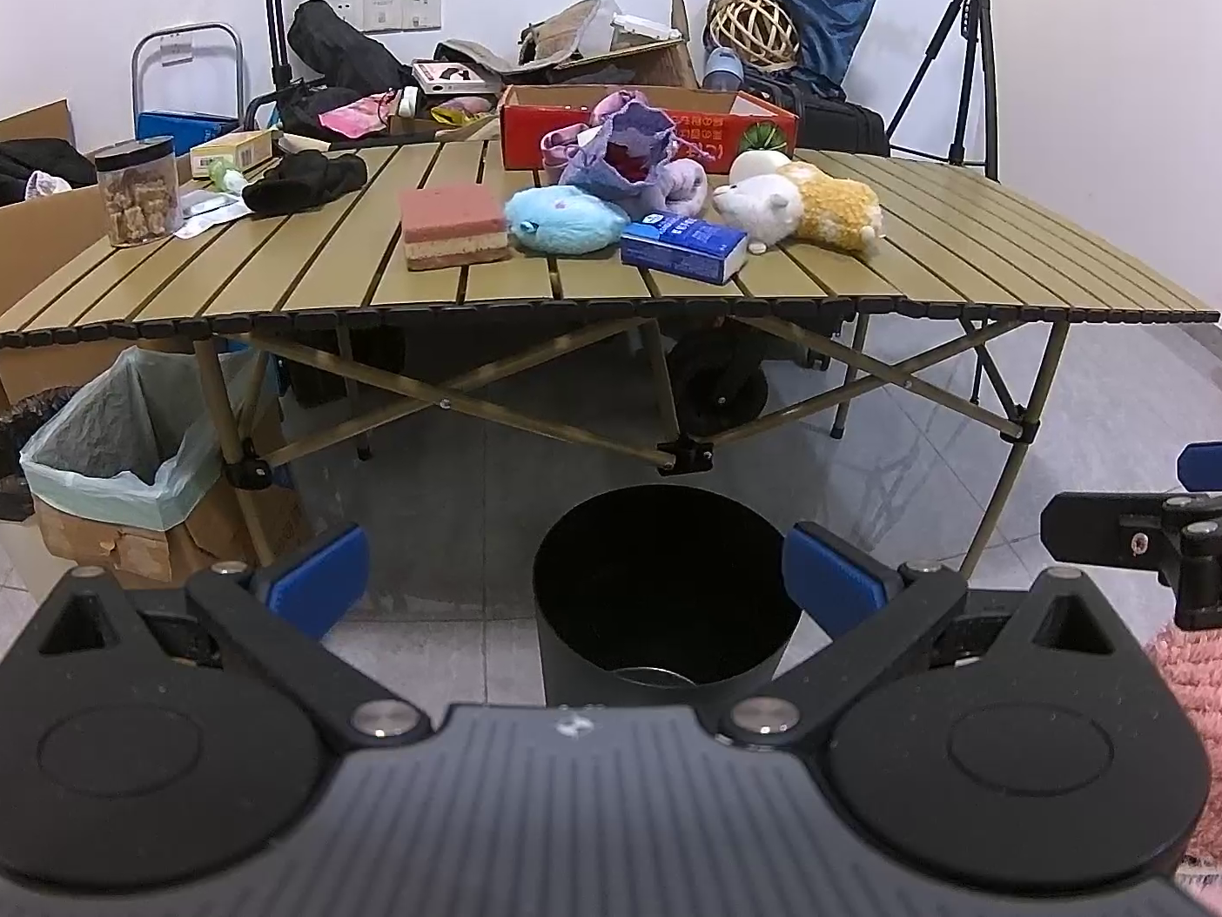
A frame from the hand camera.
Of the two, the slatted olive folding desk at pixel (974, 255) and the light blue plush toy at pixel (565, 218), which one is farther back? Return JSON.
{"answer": "slatted olive folding desk"}
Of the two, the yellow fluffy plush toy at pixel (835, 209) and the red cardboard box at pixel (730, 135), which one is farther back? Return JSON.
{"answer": "red cardboard box"}
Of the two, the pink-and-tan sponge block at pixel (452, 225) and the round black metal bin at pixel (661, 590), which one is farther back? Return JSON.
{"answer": "round black metal bin"}
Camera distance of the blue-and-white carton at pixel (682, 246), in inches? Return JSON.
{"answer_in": 16.5}
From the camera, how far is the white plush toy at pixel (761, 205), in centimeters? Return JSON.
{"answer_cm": 46.0}
